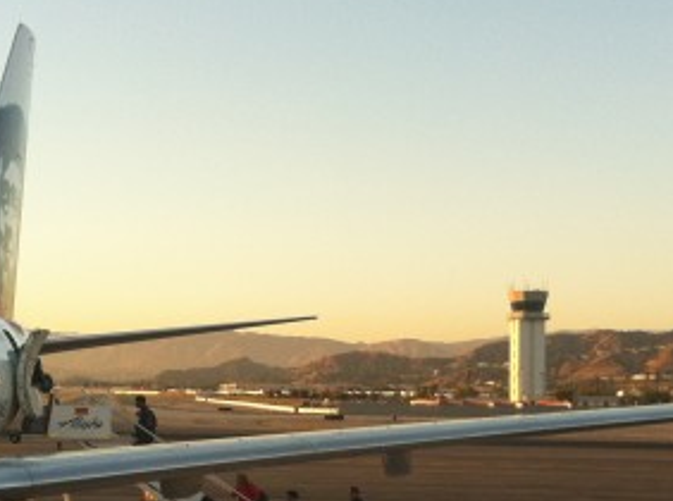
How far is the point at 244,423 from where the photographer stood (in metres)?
72.2

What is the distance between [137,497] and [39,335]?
1024cm

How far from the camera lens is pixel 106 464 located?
10086mm

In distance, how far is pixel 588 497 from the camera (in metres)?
33.0

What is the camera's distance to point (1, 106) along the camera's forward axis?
23.3 m

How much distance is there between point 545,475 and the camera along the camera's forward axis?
4039 centimetres

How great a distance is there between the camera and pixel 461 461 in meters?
47.9

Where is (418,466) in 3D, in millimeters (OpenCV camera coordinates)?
(3033, 7959, 45274)

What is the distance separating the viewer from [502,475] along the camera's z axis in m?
40.3

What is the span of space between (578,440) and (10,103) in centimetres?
4751

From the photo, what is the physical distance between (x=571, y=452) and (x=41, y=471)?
152 feet

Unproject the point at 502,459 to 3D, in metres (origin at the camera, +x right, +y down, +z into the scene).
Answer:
(6.55, 8.25, 48.51)

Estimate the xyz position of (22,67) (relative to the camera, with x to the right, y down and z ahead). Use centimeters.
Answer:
(-602, -348, 2429)

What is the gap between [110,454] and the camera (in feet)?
34.5

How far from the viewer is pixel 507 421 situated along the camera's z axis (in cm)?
1149
